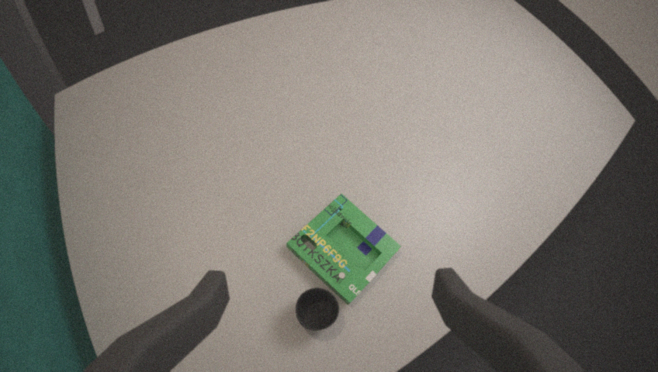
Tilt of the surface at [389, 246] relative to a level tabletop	0°
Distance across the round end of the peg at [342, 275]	0.3 inches
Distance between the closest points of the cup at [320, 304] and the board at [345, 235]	0.5 inches
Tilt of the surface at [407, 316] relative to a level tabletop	0°
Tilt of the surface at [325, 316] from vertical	90°
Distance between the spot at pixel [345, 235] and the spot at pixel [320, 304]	4.6 inches
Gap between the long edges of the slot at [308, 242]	0.5 inches
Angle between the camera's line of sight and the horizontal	60°
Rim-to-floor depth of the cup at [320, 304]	1.5 inches
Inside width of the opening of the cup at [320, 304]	2.2 inches
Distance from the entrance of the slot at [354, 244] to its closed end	0.6 inches
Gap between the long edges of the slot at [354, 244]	1.6 inches
